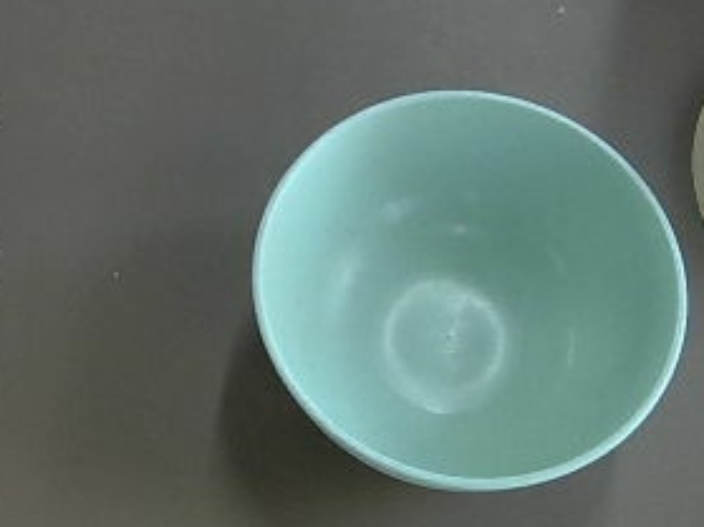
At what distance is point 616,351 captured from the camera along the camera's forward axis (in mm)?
376

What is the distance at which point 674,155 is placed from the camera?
0.45 m

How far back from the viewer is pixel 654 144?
1.488 ft

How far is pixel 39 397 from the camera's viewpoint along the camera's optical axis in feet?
1.31

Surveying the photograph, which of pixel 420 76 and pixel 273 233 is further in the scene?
pixel 420 76

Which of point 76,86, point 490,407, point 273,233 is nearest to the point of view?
point 273,233

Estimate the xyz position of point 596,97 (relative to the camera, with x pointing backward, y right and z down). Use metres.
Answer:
(-0.462, 0.095, -0.064)

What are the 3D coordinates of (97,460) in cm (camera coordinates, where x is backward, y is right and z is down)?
(-39.0, -8.6, 6.7)

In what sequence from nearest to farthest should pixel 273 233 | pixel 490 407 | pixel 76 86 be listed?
pixel 273 233, pixel 490 407, pixel 76 86

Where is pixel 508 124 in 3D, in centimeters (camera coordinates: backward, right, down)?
(-39.4, 5.2, -4.6)

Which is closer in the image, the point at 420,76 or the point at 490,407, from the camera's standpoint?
the point at 490,407

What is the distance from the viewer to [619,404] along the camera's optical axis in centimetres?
35.7

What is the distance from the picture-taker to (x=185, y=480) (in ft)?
1.28

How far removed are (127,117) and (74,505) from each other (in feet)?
0.49

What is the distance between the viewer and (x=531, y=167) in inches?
15.66

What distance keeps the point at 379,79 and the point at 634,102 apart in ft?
0.33

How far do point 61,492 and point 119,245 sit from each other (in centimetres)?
9.3

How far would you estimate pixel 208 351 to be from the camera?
0.41m

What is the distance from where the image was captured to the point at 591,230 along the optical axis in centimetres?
39.2

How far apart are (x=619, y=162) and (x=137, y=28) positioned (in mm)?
198

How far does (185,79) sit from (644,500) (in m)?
0.23

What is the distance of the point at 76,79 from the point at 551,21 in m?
0.19
